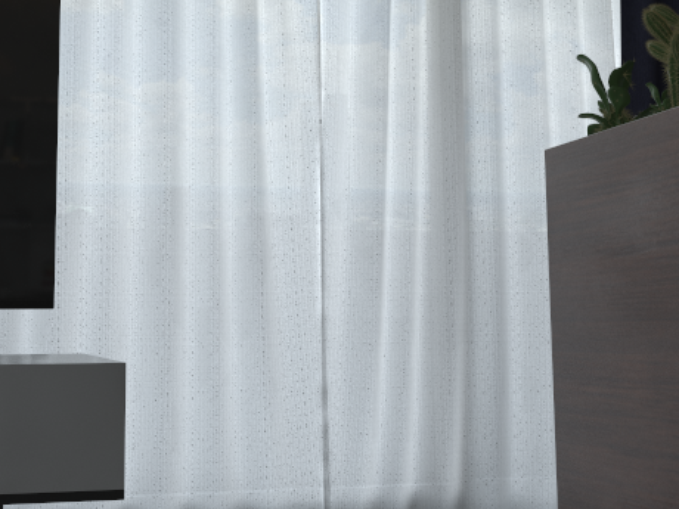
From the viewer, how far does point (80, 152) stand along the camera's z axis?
11.5ft

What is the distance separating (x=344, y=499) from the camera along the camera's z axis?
365 centimetres

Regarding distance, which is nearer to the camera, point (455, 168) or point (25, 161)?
point (25, 161)

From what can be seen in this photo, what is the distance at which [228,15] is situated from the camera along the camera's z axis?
12.0 ft

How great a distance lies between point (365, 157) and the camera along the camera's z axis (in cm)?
372

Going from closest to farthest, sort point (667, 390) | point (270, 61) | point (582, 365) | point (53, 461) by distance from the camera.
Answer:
1. point (53, 461)
2. point (667, 390)
3. point (582, 365)
4. point (270, 61)

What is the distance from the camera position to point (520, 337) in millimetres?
3844

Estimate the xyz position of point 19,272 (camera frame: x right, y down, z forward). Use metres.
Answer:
(-0.53, 0.03, 2.16)

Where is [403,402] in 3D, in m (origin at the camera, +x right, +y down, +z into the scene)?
(0.18, 0.41, 3.69)

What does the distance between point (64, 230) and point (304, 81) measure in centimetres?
80

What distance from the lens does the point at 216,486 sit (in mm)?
3543

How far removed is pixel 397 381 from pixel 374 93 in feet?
2.67

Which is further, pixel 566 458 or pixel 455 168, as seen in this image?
pixel 455 168

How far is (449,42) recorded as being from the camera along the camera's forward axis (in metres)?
3.78

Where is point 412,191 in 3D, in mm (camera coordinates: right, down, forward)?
(209, -183, 3740)

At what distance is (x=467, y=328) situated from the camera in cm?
379

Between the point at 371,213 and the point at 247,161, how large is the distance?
381mm

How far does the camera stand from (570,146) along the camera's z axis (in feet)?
9.65

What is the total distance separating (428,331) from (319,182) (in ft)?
1.74

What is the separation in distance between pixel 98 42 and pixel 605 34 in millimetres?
1513

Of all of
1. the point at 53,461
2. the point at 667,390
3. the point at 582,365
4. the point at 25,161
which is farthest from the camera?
the point at 582,365

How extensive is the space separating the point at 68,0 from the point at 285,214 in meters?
0.84

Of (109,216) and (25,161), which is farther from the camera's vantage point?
(109,216)
